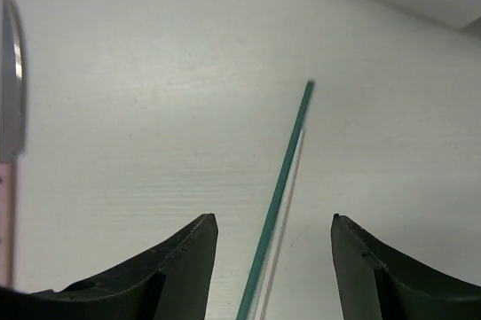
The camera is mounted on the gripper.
- the depth at the green stick near (273,212)?
A) 0.24 m
B) 0.49 m
- A
